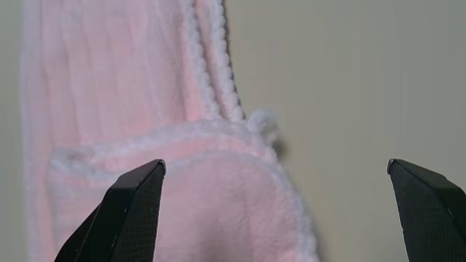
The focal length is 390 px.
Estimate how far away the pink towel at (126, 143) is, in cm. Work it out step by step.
Physical span ~ 14.5 cm
Edge pixels: (25, 166), (266, 113)
Span in pixels = sqrt((266 - 25)**2 + (166 - 113)**2) = 247 px
Depth = focal length * physical span / span in pixels = 390 * 14.5 / 247 = 22.9 cm
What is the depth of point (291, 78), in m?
0.25
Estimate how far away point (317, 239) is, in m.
0.21
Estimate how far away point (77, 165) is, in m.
0.21
